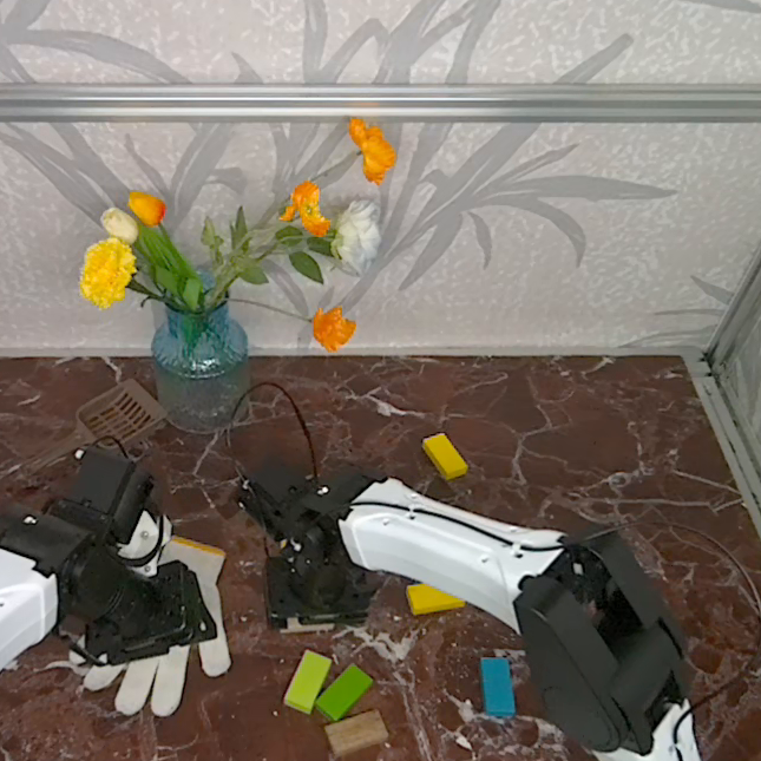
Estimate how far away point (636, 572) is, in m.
0.584
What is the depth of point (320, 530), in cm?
71.5
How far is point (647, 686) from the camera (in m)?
0.568
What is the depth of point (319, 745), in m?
0.882
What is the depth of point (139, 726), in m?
0.899
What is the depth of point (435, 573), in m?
0.638
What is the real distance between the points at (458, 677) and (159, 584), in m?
0.370
